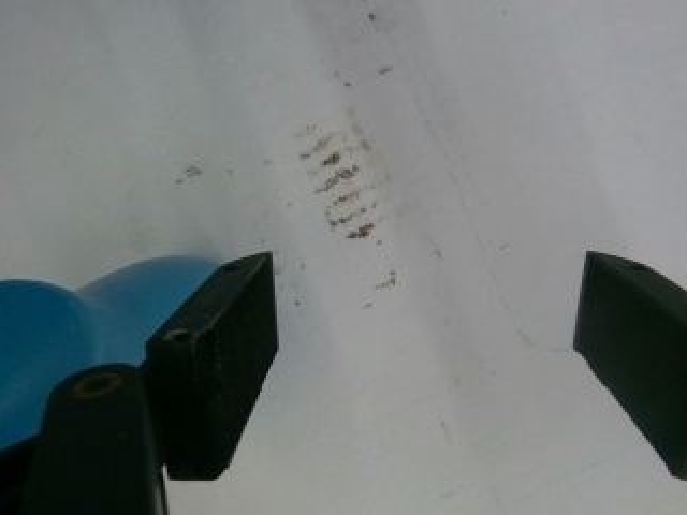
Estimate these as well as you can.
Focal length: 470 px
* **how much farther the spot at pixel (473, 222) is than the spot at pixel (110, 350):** 0.130 m
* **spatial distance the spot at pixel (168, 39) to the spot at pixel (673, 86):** 0.298 m
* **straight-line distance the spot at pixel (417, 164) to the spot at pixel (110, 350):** 0.189 m
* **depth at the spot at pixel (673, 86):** 0.262 m
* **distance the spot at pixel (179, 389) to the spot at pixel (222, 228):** 0.213 m
